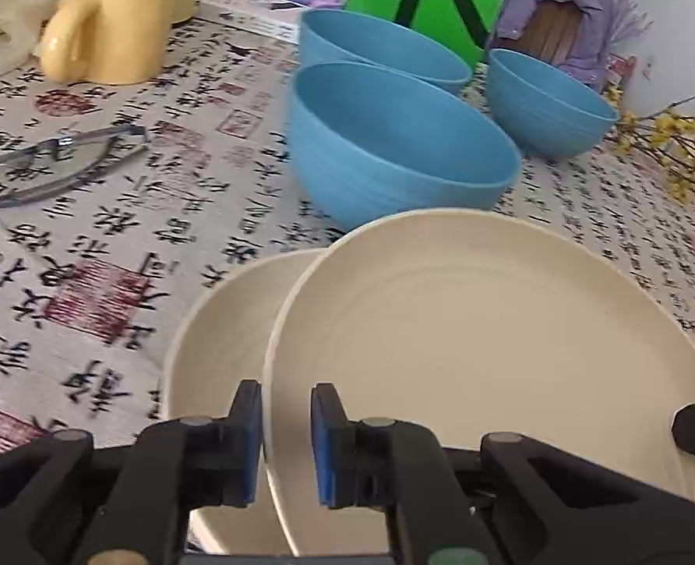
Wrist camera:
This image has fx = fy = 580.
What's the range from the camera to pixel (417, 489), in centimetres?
About 7.9 centimetres
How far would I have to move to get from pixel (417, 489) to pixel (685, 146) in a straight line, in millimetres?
About 818 millimetres
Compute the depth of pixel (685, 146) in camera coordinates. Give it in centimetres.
About 71.1 centimetres
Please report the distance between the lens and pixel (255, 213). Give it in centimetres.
About 33.9 centimetres
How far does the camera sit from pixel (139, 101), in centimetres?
About 39.8 centimetres
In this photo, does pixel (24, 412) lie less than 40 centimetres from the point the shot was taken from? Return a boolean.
True
